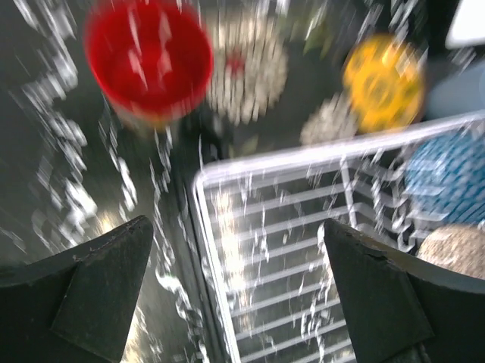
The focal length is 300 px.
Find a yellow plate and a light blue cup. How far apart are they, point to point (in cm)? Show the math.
Yellow plate: pixel (383, 77), depth ≈ 44.0 cm
Light blue cup: pixel (458, 94), depth ≈ 40.0 cm
Difference across the image ≈ 9.4 cm
Depth difference = 44.0 - 40.0 = 4.0 cm
Distance = √(difference across the image² + depth difference²) = √(9.4² + 4.0²) = 10.2 cm
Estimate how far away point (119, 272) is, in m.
0.105
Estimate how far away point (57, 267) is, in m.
0.077
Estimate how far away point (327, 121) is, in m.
0.417
